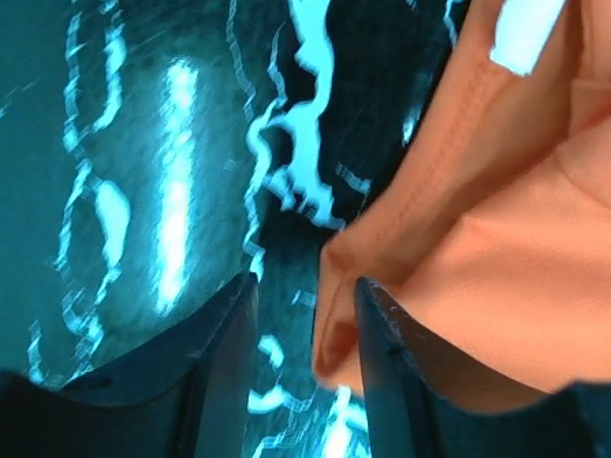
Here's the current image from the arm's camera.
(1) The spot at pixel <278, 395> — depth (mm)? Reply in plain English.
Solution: 180 millimetres, roughly.
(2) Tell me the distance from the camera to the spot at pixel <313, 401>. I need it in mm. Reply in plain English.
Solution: Approximately 181 millimetres.
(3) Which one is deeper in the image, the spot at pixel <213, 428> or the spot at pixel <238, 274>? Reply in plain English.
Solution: The spot at pixel <238, 274> is farther.
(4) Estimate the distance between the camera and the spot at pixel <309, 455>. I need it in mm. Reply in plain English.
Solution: Looks like 191 millimetres.
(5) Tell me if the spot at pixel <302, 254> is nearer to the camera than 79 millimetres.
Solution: No.
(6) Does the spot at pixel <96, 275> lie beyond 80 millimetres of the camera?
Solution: Yes.
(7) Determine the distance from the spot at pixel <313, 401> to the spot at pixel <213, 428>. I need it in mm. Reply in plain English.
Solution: They're about 93 millimetres apart.
